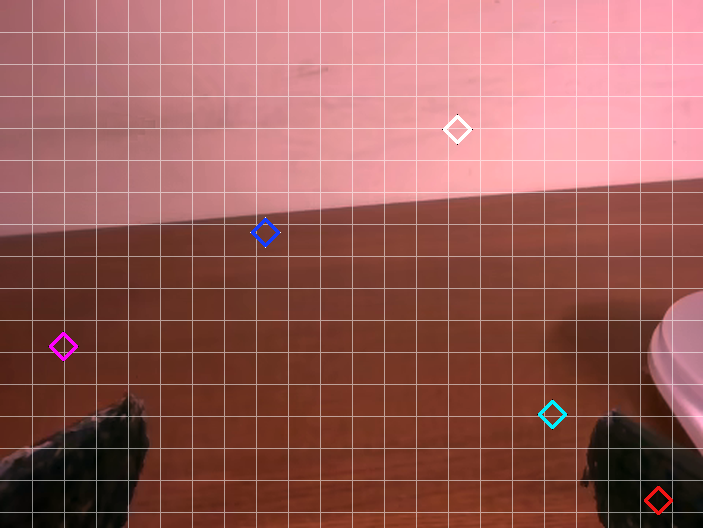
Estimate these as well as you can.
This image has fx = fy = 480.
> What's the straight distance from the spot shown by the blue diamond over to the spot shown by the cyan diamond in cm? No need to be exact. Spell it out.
Thirty-nine centimetres
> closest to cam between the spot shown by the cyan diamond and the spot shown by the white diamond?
The spot shown by the cyan diamond
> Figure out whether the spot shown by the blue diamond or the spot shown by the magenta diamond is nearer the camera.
The spot shown by the magenta diamond
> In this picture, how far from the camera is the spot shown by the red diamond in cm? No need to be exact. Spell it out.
Seven centimetres
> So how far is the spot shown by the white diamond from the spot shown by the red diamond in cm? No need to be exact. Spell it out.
Fifty-five centimetres
